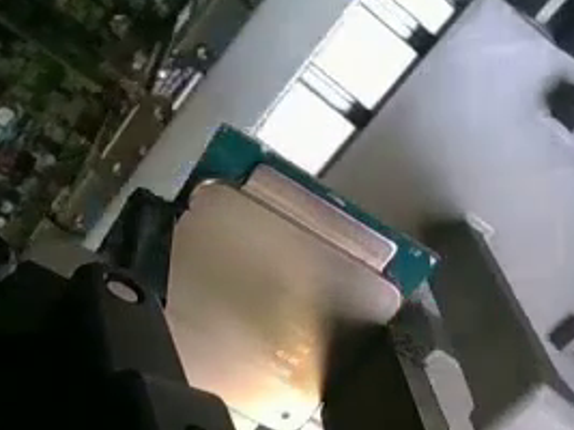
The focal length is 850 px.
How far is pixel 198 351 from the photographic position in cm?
14.5

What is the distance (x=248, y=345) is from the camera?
0.144m

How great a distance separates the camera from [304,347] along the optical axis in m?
0.143

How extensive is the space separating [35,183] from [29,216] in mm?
14

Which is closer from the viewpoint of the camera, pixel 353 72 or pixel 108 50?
pixel 108 50

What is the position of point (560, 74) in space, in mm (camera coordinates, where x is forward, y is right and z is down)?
(371, 113, -57)

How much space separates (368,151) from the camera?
1.249 feet

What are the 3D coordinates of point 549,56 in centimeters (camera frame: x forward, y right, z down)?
(36.8, 10.8, -6.4)

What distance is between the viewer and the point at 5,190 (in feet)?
1.169

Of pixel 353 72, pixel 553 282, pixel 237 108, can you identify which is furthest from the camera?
pixel 553 282

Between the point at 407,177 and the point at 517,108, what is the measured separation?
0.054 metres

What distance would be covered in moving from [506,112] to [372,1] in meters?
0.074

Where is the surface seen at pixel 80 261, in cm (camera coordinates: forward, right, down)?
(12.2, -3.0, 0.7)

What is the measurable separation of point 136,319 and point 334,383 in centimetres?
5.2

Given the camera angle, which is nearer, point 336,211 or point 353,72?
point 336,211

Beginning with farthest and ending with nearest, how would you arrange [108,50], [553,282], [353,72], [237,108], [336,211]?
1. [553,282]
2. [353,72]
3. [108,50]
4. [237,108]
5. [336,211]

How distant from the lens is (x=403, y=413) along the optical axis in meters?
0.129

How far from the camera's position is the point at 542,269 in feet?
1.334

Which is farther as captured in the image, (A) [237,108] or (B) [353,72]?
(B) [353,72]

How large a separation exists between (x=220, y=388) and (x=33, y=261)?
1.80 inches

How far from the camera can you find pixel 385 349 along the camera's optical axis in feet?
0.465

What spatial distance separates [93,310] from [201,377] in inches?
1.90

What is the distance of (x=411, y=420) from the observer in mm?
126
